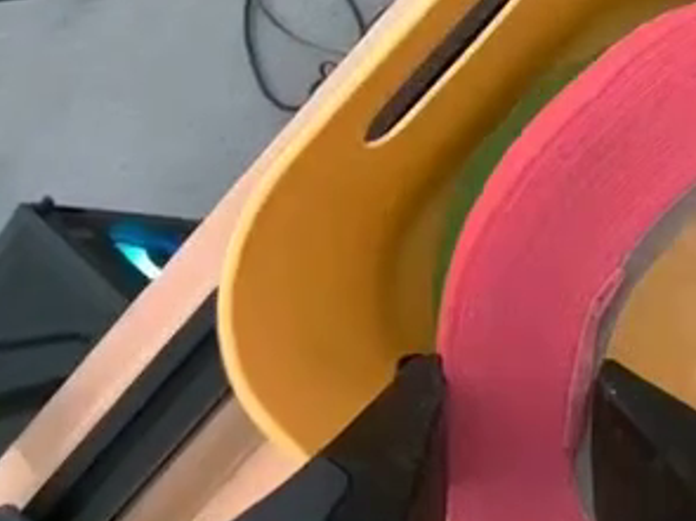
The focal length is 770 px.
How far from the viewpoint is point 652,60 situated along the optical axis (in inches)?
3.46

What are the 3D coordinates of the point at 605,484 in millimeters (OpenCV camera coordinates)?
(31, 27, 89)

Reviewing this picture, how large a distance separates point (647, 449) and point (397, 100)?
9.0 cm

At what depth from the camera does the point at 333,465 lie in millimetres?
74

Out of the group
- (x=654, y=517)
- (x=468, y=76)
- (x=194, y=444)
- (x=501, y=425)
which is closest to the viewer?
(x=654, y=517)

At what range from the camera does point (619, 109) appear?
0.090 metres

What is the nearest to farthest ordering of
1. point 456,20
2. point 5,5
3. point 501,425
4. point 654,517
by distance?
point 654,517 < point 501,425 < point 456,20 < point 5,5

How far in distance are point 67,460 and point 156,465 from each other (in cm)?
2.5

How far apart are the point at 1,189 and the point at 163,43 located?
0.350 m

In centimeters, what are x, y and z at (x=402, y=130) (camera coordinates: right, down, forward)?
(1.1, -2.6, 15.6)

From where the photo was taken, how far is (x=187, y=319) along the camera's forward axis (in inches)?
8.44

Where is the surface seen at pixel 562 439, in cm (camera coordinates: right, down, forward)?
(2.8, 2.4, 9.8)

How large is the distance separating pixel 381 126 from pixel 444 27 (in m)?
0.023

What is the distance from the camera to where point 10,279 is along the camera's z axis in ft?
2.152

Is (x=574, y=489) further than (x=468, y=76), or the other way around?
(x=468, y=76)

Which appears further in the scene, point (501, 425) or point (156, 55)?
point (156, 55)

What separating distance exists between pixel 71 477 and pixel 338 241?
0.384ft

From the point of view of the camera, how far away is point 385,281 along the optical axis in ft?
0.626

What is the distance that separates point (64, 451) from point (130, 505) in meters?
0.025

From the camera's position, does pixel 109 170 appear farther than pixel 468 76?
Yes

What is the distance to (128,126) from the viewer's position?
119.0 cm

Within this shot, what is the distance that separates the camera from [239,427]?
8.92 inches

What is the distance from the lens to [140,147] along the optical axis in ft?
3.888
